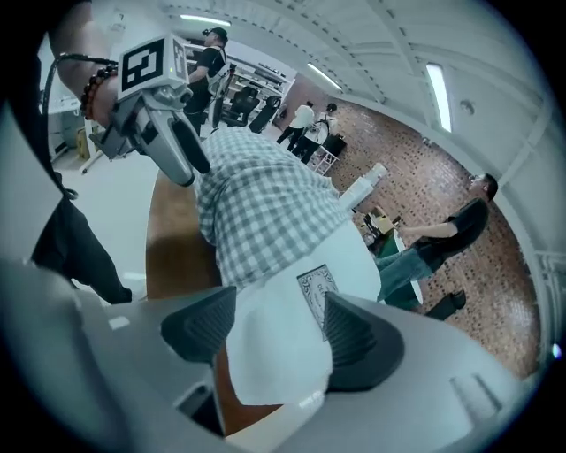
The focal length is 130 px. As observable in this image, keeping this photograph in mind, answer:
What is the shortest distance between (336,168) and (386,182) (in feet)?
5.20

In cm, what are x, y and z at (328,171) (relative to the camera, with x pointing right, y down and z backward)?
(149.0, -169.5, -396.2)

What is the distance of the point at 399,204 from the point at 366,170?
1210mm

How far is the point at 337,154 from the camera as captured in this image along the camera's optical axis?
3689 mm

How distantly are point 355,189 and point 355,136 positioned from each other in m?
1.95

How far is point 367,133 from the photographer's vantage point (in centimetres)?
290.8

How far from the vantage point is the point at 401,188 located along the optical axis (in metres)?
2.22

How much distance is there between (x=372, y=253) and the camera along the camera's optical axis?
2541 mm

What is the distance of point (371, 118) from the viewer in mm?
2761

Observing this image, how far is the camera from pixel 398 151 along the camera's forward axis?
226.2 centimetres

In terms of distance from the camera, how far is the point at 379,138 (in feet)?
8.59

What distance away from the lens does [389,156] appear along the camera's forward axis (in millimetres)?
2444

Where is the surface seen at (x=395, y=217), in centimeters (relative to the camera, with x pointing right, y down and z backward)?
(238.3, -15.6, -230.3)

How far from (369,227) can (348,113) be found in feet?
12.84

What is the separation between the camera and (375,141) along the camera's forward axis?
2.73 metres

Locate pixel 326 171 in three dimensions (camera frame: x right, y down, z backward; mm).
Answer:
(1450, -1714, -4015)

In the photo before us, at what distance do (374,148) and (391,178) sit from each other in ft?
3.23
